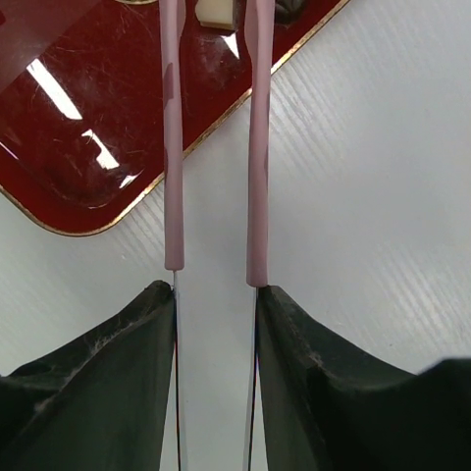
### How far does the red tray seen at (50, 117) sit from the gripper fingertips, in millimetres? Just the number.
118

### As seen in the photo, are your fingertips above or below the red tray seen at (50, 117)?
below

